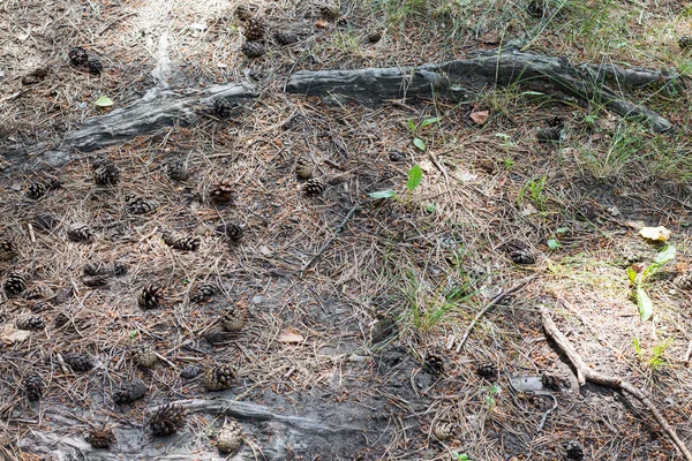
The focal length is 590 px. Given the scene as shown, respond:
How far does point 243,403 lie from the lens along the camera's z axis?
7.13ft

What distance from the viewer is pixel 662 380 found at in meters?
2.30

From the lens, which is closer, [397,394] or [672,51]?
[397,394]

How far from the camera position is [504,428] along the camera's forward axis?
2.17 meters

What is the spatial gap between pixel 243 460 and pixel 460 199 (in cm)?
161

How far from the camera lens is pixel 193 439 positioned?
2.07 metres

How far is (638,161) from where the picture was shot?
3115 mm

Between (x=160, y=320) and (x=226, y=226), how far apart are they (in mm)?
549

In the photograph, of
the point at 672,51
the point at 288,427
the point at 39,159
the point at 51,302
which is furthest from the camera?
the point at 672,51

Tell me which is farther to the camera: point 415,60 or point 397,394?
point 415,60

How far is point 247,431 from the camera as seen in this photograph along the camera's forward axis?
2107mm

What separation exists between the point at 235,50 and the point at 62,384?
2.19 m

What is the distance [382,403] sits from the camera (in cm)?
221

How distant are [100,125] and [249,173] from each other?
34.9 inches

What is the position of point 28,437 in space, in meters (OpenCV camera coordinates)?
(-1.11, 0.73, 2.05)

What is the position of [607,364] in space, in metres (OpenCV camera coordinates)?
(1.05, 0.54, 2.36)

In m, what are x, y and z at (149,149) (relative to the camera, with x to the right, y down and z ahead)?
(-1.05, -0.43, 3.12)

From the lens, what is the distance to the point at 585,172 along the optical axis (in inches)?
121

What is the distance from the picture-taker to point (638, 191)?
9.92ft

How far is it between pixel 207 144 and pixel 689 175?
253 centimetres

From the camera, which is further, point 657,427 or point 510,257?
point 510,257

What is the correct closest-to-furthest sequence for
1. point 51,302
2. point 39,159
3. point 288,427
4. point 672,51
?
point 288,427 < point 51,302 < point 39,159 < point 672,51

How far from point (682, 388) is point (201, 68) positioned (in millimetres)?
2923
